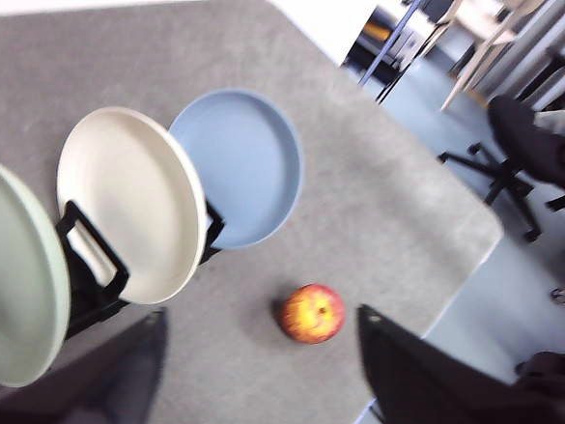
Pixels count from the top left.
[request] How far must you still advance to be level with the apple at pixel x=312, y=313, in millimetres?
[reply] I'd say 340 millimetres.
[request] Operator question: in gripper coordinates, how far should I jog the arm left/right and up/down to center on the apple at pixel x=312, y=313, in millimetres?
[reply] To line the gripper up with the apple at pixel x=312, y=313 in its own frame, it should move 59 millimetres right and 201 millimetres down.
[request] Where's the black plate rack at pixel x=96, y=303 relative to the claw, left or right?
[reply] Left, I think.
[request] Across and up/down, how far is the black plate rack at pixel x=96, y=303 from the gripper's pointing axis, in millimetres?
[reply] Move the gripper 179 millimetres left and 165 millimetres down.
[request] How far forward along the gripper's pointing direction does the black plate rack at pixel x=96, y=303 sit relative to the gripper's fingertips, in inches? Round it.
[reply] Close to 12 inches.
